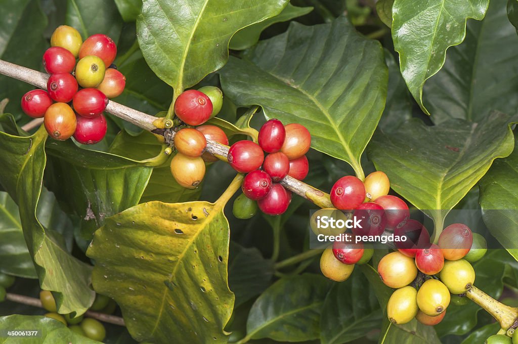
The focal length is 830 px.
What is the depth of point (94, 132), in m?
0.33
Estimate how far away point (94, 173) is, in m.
0.34
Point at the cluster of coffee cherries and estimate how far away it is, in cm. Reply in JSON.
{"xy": [70, 83], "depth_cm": 31.8}
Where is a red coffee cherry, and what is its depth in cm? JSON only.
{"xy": [99, 48], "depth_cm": 32.8}
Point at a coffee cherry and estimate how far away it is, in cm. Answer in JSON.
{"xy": [402, 305], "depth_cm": 30.6}
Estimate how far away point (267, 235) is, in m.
0.46
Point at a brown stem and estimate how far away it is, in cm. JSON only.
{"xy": [87, 313], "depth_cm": 40.7}
